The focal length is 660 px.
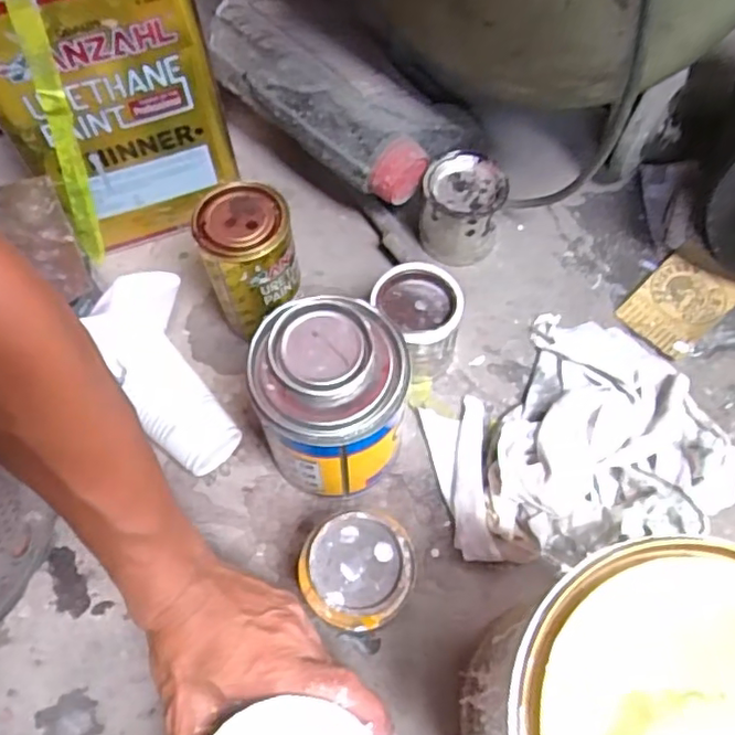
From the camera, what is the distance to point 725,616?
28.3 centimetres

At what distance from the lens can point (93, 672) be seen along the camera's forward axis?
460 millimetres

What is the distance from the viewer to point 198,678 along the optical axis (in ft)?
1.16

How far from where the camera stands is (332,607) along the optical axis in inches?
16.13

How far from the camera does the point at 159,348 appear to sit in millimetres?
512

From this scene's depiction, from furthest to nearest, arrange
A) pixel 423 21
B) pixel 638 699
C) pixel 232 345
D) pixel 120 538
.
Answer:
pixel 232 345
pixel 423 21
pixel 120 538
pixel 638 699

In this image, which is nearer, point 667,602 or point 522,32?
point 667,602

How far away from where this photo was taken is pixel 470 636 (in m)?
0.47

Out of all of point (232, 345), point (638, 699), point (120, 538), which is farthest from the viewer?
point (232, 345)

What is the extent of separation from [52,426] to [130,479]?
0.06 m

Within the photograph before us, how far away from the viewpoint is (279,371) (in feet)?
1.33

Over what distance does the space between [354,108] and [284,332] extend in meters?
0.24

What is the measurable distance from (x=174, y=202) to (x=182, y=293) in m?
0.08

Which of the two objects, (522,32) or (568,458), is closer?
(522,32)

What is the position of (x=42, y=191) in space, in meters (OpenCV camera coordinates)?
(-0.237, -0.128, 0.478)

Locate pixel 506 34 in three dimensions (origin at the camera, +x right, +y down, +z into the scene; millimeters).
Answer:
(95, -228, 451)

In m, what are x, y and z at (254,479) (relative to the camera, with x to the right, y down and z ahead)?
(-0.089, 0.089, 0.519)

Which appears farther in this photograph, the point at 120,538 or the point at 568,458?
the point at 568,458

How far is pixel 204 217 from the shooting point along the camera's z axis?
1.538ft

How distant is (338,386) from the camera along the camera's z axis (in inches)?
15.77

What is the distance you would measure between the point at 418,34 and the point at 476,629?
0.45m

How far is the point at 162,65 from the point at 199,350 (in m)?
0.23

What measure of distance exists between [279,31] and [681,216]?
1.357ft
